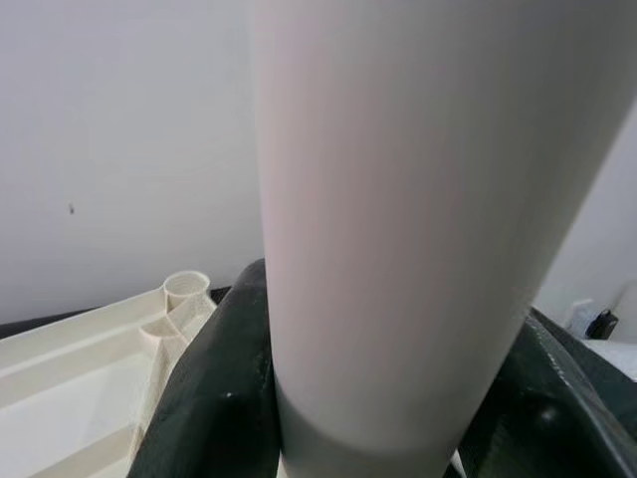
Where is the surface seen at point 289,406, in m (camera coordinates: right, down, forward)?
(-0.005, 0.025, 0.060)

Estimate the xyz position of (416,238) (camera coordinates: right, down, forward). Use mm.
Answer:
(11, 0, 48)

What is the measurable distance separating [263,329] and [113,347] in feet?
1.316

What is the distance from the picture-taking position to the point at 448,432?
0.060 m

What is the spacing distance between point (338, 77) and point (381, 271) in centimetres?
2.4

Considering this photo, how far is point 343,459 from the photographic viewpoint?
61mm

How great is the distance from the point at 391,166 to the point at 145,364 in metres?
0.410

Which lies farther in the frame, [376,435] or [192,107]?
[192,107]

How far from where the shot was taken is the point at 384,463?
6.1cm

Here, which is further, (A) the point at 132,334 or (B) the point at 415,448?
(A) the point at 132,334

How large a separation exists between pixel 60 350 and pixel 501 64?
0.452 m

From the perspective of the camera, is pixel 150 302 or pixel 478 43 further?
pixel 150 302

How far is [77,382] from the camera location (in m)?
0.372

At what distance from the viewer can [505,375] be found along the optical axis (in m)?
0.060

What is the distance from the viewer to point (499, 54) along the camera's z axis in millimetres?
38

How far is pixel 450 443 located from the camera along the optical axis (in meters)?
0.063

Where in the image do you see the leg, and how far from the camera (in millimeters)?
(398,199), 46 millimeters

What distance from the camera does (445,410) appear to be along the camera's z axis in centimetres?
5.7
